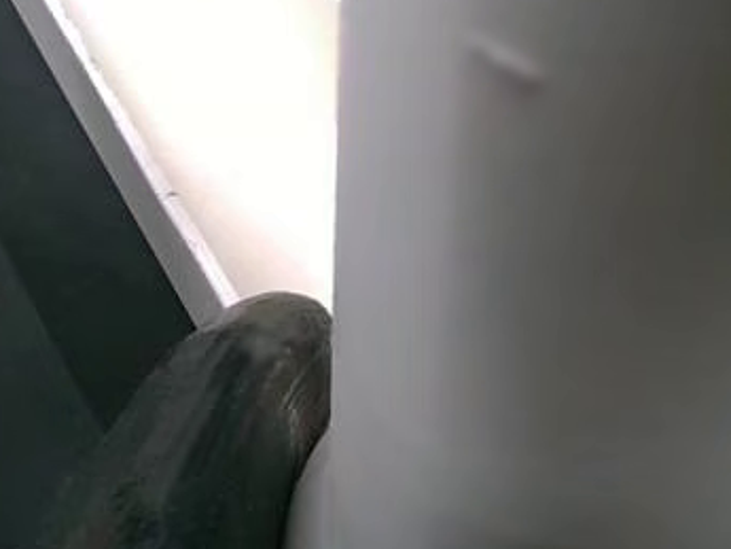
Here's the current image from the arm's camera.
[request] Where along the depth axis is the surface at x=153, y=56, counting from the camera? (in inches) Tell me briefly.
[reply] I'd estimate 8.8 in.
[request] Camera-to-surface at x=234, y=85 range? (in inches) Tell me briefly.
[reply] 8.7 in or so.
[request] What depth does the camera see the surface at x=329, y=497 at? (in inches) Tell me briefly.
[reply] Its depth is about 2.6 in.
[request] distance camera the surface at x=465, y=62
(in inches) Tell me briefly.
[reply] 1.8 in.
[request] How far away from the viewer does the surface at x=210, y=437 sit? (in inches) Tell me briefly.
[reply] It's roughly 2.6 in from the lens.
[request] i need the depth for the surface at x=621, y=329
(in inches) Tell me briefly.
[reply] The depth is 2.0 in.
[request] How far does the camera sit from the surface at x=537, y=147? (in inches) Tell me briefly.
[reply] 1.8 in from the camera.
